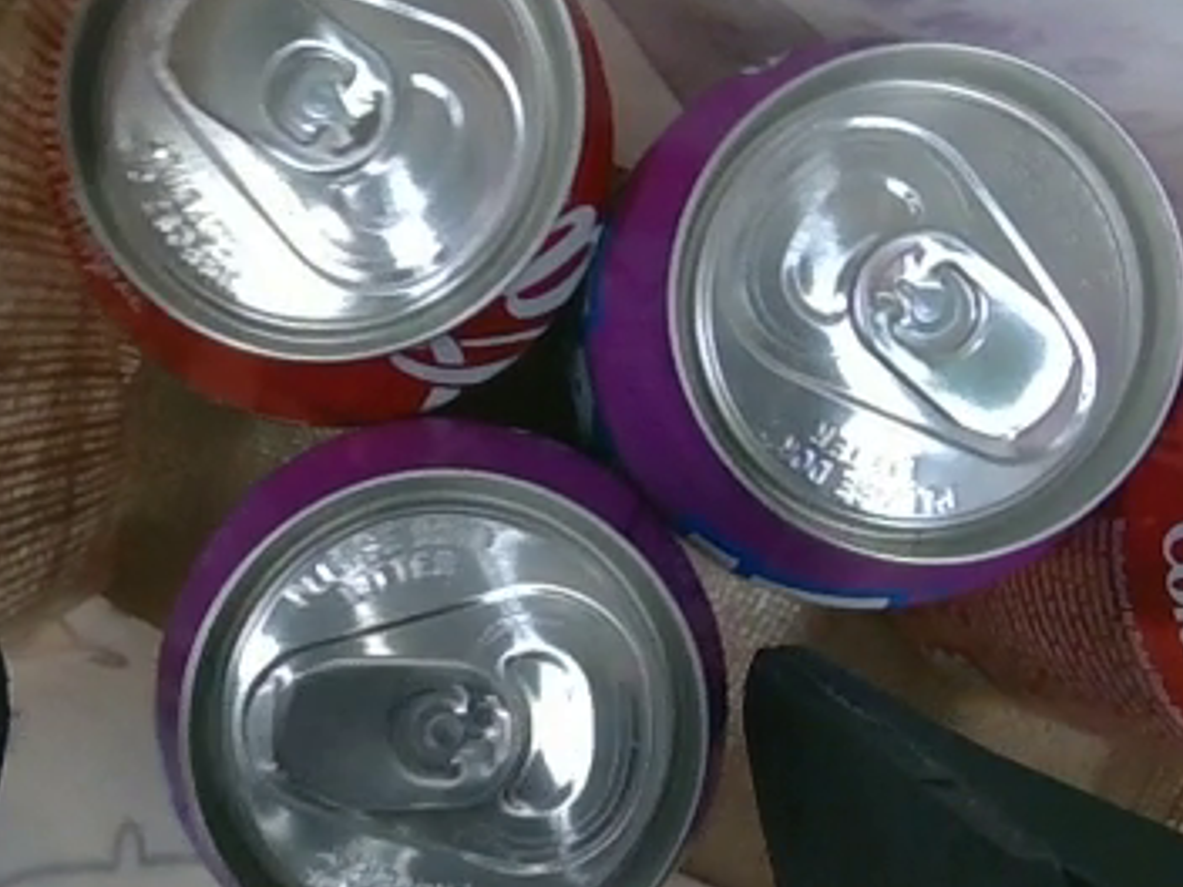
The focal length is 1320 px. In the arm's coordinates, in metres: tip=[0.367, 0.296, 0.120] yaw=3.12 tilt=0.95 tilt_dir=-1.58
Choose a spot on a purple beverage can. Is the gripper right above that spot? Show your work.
Purple beverage can: at (445, 663)
Going straight down, the gripper lands at: (376, 669)
Gap right in the image ≈ 0.008 m
Gap up in the image ≈ 0.001 m
Image right, in the arm's axes = (cos(yaw), sin(yaw)) = (cos(3.12), sin(3.12)) = (-1.000, 0.022)
Image up, in the arm's axes = (-sin(yaw), cos(yaw)) = (-0.022, -1.000)
Move = gap right * image right + gap up * image up = 0.008 * (-1.000, 0.022) + 0.001 * (-0.022, -1.000) = (-0.008, -0.001) m
Goal = tip + move = (0.367, 0.296) + (-0.008, -0.001) = (0.359, 0.295) m
Length of the move = sqrt((-0.008)^2 + (-0.001)^2) = 0.008 m
Lined up (within 0.02 m)? 0.008 < 0.02, so yes
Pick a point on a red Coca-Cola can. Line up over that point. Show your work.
Red Coca-Cola can: at (337, 109)
Going straight down, the gripper lands at: (376, 669)
Gap right in the image ≈ -0.004 m
Gap up in the image ≈ 0.058 m
Image right, in the arm's axes = (cos(yaw), sin(yaw)) = (cos(3.12), sin(3.12)) = (-1.000, 0.022)
Image up, in the arm's axes = (-sin(yaw), cos(yaw)) = (-0.022, -1.000)
Move = gap right * image right + gap up * image up = -0.004 * (-1.000, 0.022) + 0.058 * (-0.022, -1.000) = (0.003, -0.058) m
Goal = tip + move = (0.367, 0.296) + (0.003, -0.058) = (0.370, 0.238) m
Length of the move = sqrt(0.003^2 + (-0.058)^2) = 0.058 m
Lined up before the move (within 0.02 m)? 0.058 >= 0.02, so no
